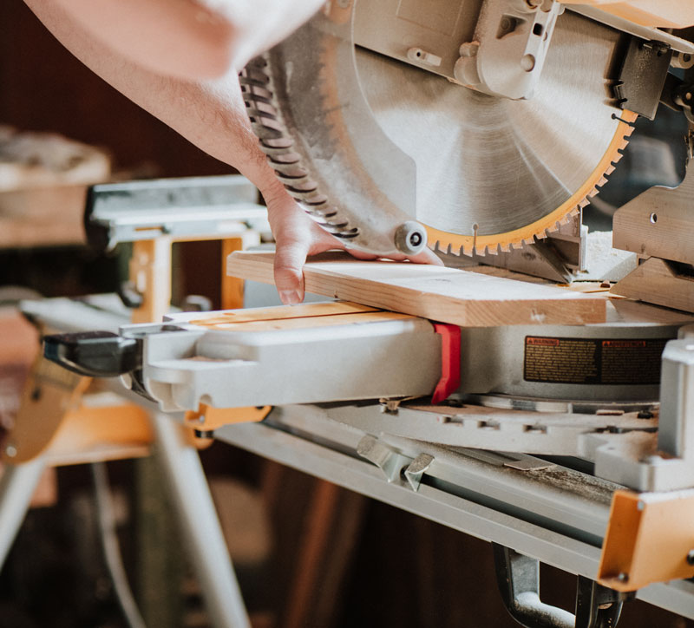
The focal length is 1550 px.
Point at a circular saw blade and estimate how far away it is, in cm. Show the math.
Pixel: (503, 142)
Edge pixels: (357, 129), (633, 114)
Apparent span = sqrt((633 - 357)**2 + (129 - 114)**2) = 276 px
Real span ~ 25.5 cm
Depth = focal length * real span / apparent span = 1550 * 25.5 / 276 = 143.2 cm
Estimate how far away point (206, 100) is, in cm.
158.6
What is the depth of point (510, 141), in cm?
142.3
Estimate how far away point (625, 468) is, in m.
1.200
